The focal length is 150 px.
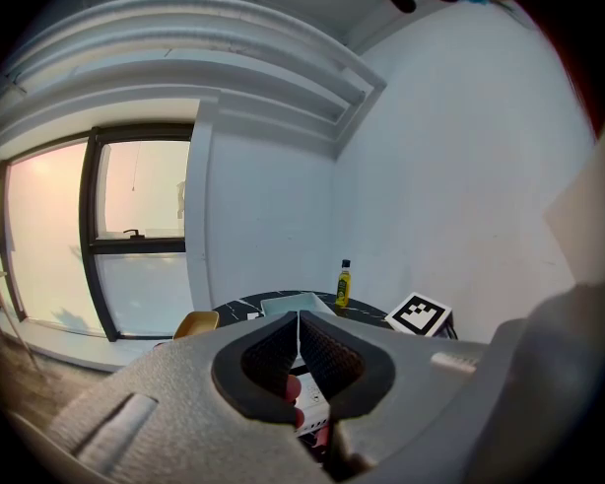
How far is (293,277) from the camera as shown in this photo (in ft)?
3.540

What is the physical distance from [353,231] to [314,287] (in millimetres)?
546

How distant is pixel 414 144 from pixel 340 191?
0.611m

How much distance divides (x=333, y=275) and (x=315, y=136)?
113.7 centimetres

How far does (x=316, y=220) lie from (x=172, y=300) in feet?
4.279

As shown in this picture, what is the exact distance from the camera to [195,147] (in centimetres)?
63.1

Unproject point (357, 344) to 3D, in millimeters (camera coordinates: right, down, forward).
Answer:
(25, 47, 58)

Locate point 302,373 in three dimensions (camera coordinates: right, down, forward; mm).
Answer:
(1, 262, 242)

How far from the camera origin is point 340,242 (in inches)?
44.72

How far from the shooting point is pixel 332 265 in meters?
1.224

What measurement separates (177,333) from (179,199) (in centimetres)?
95.1

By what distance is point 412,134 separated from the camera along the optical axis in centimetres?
59.4

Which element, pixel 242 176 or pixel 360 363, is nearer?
pixel 360 363

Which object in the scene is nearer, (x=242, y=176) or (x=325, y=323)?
(x=325, y=323)

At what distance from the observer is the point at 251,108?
758mm

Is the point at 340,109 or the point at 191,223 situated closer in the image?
the point at 191,223

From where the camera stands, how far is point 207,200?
74.5cm

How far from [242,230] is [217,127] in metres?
0.657

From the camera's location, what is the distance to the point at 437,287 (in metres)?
0.553

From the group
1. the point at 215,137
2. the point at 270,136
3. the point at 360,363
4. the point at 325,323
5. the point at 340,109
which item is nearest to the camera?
the point at 360,363

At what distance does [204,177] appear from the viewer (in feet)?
2.272

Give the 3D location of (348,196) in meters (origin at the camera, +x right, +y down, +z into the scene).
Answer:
(0.339, -0.336, 1.048)

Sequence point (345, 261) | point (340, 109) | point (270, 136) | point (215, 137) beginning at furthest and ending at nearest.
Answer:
point (340, 109) → point (270, 136) → point (215, 137) → point (345, 261)
